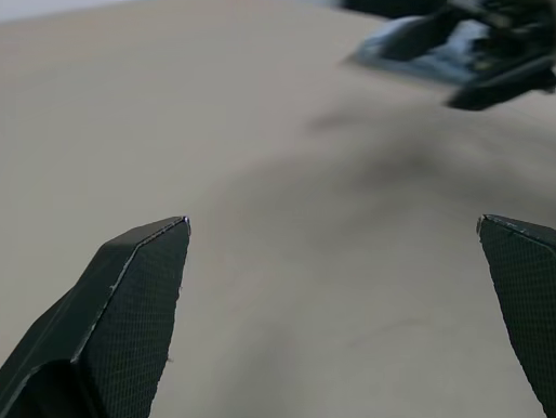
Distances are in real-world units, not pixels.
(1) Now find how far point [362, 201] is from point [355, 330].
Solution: approximately 98 mm
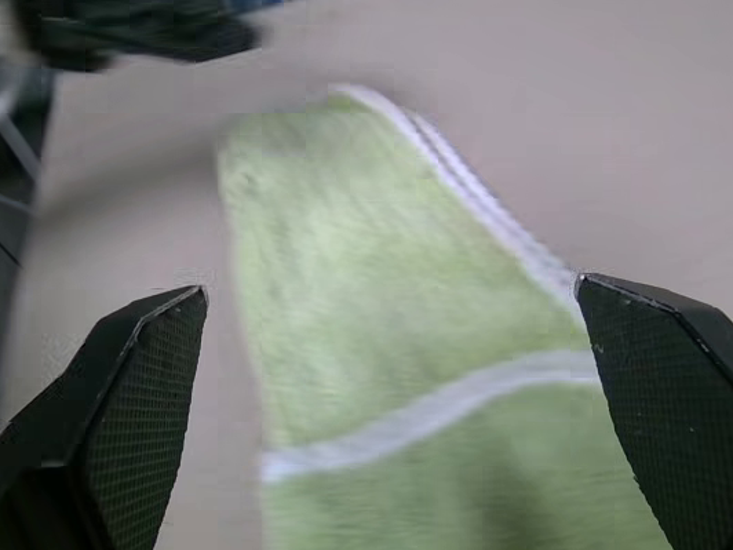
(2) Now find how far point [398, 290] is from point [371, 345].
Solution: approximately 28 mm
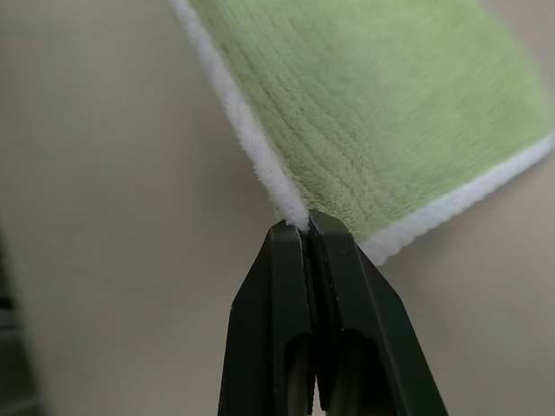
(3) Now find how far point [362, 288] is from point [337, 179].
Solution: approximately 54 mm
